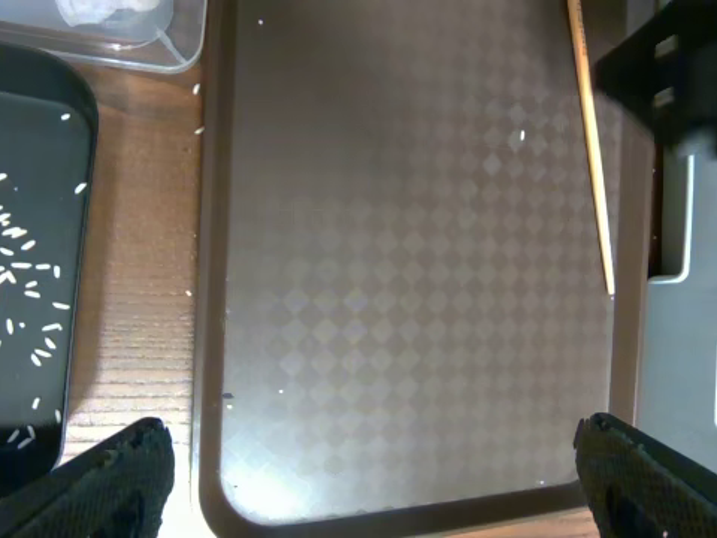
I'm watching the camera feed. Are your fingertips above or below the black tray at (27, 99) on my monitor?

Below.

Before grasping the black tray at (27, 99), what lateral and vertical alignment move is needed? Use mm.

Left: 161 mm and up: 45 mm.

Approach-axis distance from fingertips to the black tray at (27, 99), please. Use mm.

167 mm.

